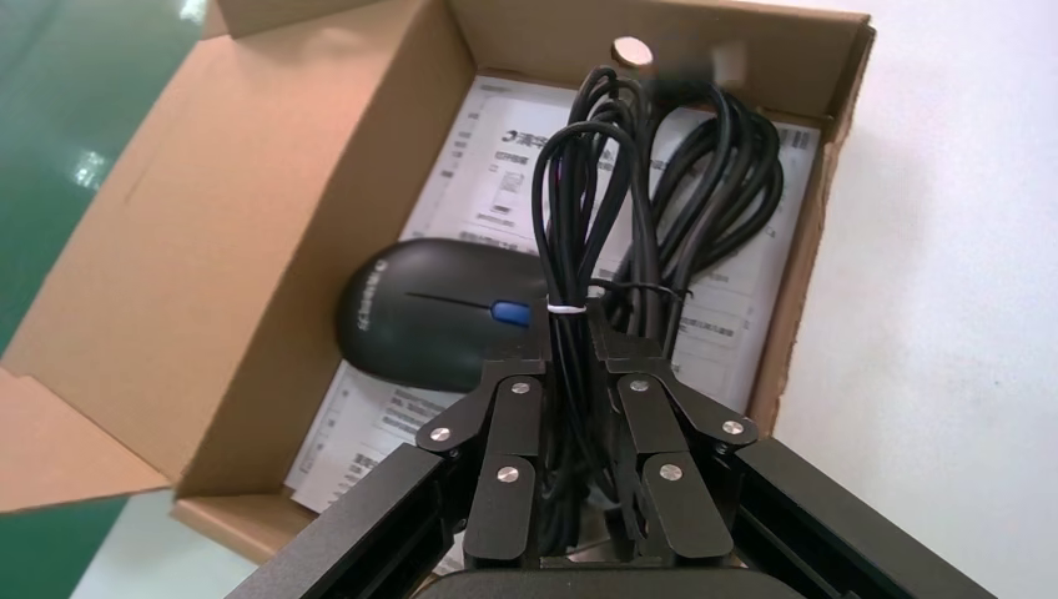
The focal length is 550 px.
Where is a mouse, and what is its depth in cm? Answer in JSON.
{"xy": [438, 313], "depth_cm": 22.3}
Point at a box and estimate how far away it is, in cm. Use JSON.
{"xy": [250, 250], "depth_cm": 23.8}
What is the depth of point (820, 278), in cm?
22.9
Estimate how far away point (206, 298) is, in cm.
23.5
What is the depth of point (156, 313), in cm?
23.9
